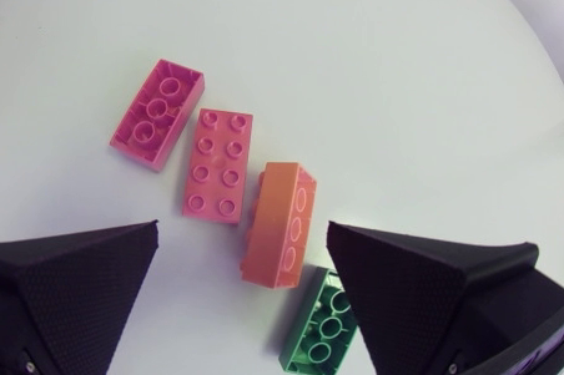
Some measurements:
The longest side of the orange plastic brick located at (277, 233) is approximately 5.9 cm.
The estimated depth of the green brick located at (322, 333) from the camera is 13.0 cm.
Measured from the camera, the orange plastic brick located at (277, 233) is 12.5 cm away.
